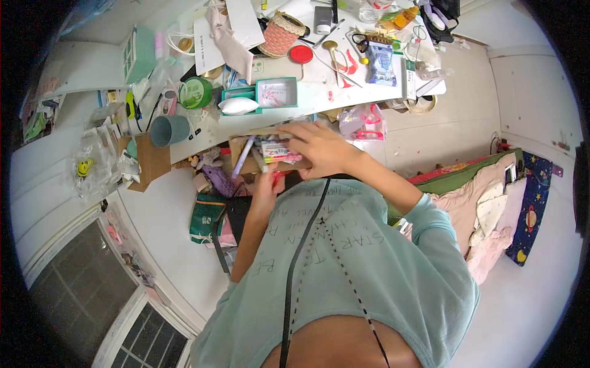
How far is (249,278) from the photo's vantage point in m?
0.24

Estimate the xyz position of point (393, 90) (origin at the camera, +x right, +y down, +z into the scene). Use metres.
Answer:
(0.276, -0.287, 0.445)

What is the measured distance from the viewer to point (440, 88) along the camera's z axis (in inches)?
16.33

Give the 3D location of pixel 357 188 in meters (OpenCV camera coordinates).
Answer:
(0.134, -0.002, 0.417)

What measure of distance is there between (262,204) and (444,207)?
1033 mm

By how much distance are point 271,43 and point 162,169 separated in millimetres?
518

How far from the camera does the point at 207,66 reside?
38.2 cm

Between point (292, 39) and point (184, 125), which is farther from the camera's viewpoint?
point (184, 125)

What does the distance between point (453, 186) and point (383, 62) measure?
0.88 m

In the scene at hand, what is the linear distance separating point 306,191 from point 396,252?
25.9 cm

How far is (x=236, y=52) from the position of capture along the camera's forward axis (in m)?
0.34

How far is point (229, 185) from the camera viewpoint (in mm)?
1196

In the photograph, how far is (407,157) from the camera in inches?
45.59

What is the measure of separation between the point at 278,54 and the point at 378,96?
0.991 feet

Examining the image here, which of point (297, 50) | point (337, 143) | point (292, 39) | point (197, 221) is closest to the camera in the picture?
point (337, 143)

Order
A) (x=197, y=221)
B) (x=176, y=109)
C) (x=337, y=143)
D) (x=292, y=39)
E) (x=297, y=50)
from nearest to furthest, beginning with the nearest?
(x=337, y=143) → (x=292, y=39) → (x=297, y=50) → (x=176, y=109) → (x=197, y=221)

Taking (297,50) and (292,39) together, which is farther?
(297,50)

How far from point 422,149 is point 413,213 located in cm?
111.9

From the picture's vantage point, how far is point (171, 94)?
17.95 inches

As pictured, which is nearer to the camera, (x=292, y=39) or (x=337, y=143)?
(x=337, y=143)

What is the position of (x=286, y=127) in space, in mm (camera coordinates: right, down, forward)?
(-24, -112, 329)

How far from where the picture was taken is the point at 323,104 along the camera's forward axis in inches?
19.04

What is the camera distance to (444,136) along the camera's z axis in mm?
1069
